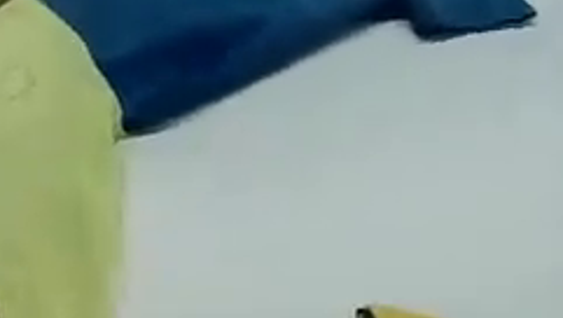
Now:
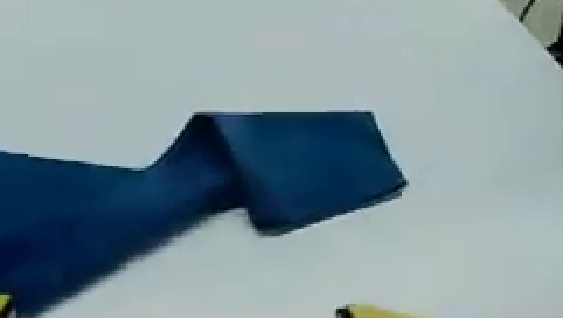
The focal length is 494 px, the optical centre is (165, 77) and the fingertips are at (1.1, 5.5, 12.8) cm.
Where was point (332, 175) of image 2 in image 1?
[477, 0]
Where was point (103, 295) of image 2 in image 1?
[283, 84]
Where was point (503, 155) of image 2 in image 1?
out of view
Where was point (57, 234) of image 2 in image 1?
[242, 33]
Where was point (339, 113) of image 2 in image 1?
out of view
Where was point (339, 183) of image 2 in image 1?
[483, 7]
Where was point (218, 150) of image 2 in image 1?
out of view
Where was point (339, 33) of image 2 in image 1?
out of view
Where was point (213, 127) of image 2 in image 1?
out of view
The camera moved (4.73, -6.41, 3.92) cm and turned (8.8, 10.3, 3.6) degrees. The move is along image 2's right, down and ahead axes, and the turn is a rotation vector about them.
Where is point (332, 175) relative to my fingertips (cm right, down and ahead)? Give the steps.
Match in image 1: (477, 0)
Lens distortion: too large to triangulate
Estimated depth: about 23.6 cm
Right of the camera: about 8.4 cm
Down from the camera: about 5.0 cm
From the fingertips = (right, down, depth) - fingertips = (8.4, 5.0, 23.6) - (1.1, 5.5, 12.8) = (7.3, -0.5, 10.8) cm
Is that point where the fingertips would close? no
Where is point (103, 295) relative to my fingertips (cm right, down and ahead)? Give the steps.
Match in image 1: (283, 84)
Lens distortion: too large to triangulate
Estimated depth: about 21.6 cm
Right of the camera: about -2.9 cm
Down from the camera: about 10.3 cm
From the fingertips = (right, down, depth) - fingertips = (-2.9, 10.3, 21.6) - (1.1, 5.5, 12.8) = (-4.0, 4.8, 8.8) cm
Is that point where the fingertips would close? no
